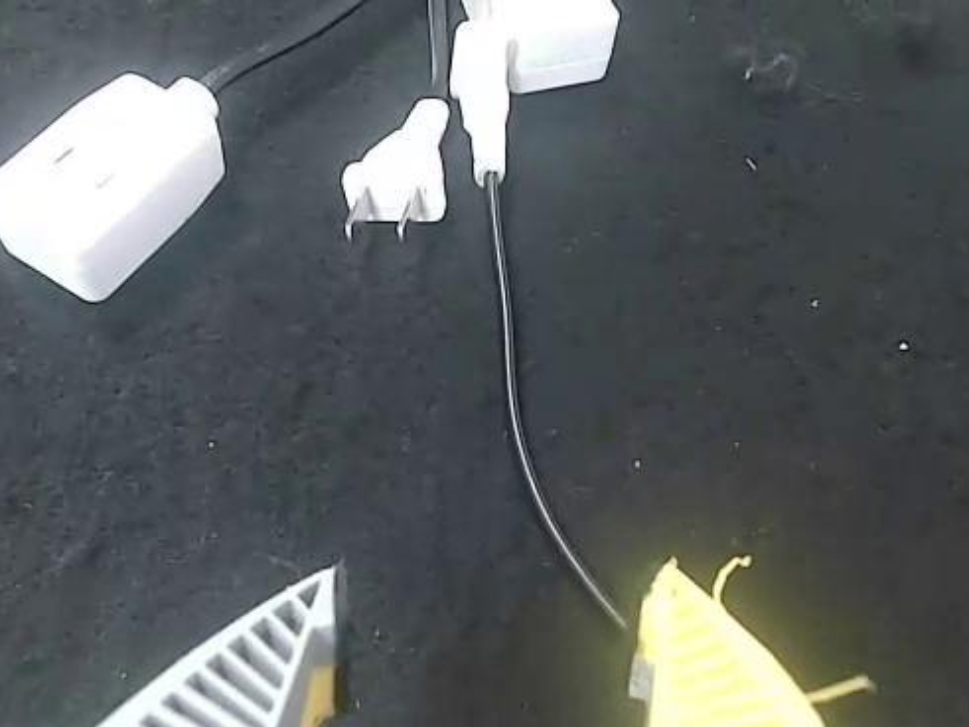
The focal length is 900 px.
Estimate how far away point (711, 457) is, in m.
0.201
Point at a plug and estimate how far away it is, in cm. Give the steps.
Pixel: (105, 186)
Endpoints: (22, 261), (205, 87)
Apparent span = sqrt((205 - 22)**2 + (261 - 87)**2) = 253 px
Actual span ~ 5.9 cm
Distance = focal length * actual span / apparent span = 900 * 5.9 / 253 = 21.0 cm
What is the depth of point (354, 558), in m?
0.182
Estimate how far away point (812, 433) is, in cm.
20.6
